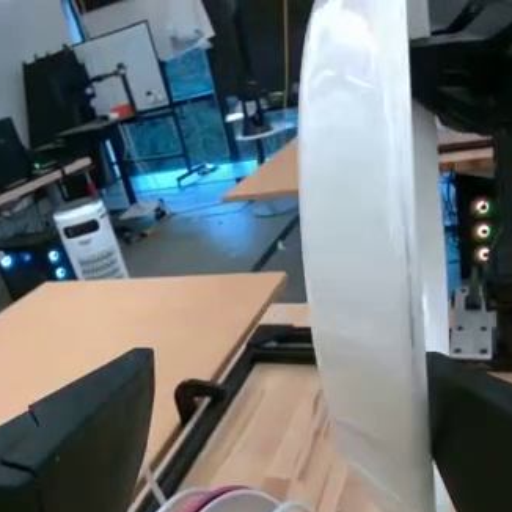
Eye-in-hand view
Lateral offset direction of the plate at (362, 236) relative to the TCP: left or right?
Right
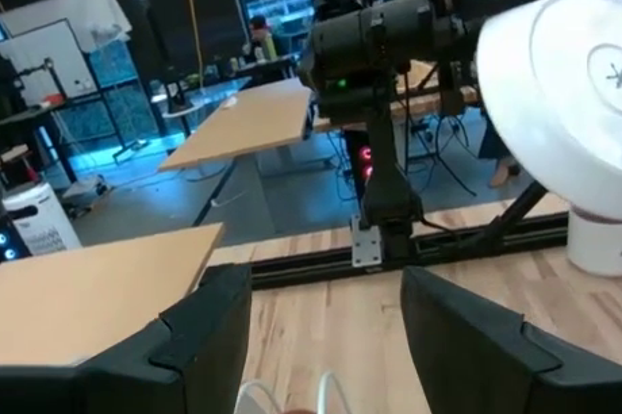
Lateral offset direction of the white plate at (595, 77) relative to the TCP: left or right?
Right
